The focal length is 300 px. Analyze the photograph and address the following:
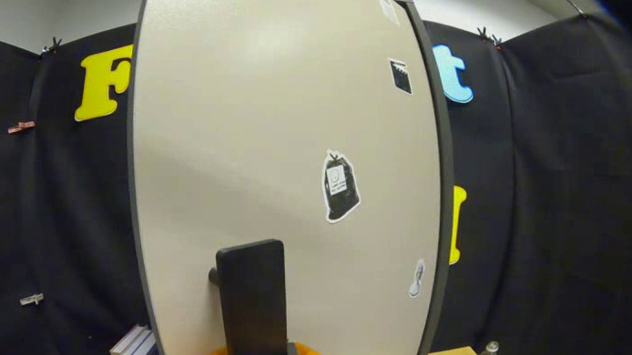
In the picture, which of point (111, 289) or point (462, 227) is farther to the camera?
point (462, 227)

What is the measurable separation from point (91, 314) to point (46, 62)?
1.138 meters

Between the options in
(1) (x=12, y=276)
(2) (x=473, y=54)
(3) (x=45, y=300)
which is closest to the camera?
(1) (x=12, y=276)

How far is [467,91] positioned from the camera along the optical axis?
3.140ft

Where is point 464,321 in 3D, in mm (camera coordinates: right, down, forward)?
(608, 592, 924)

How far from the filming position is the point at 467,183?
941 millimetres

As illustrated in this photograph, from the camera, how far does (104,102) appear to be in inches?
30.35

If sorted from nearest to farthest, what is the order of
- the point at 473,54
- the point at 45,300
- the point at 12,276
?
the point at 12,276 → the point at 45,300 → the point at 473,54

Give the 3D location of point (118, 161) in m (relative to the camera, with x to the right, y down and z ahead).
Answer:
(-0.587, -0.079, 0.765)

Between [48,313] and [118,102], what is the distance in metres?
0.879

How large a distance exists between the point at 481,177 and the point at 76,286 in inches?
56.96

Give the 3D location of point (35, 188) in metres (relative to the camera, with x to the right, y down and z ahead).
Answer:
(-0.921, -0.008, 0.674)

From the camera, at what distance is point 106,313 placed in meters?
0.696

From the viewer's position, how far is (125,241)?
0.739m

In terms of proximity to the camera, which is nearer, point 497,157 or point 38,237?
point 38,237

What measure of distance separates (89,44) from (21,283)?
1.021 meters

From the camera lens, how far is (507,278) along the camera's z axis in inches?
35.55

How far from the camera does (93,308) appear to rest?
68.4cm

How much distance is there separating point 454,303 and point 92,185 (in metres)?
1.331

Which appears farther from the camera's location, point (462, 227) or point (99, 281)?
point (462, 227)

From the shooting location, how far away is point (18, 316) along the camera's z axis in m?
0.484

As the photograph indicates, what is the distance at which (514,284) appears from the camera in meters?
0.865

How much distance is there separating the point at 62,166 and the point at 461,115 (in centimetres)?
136.2
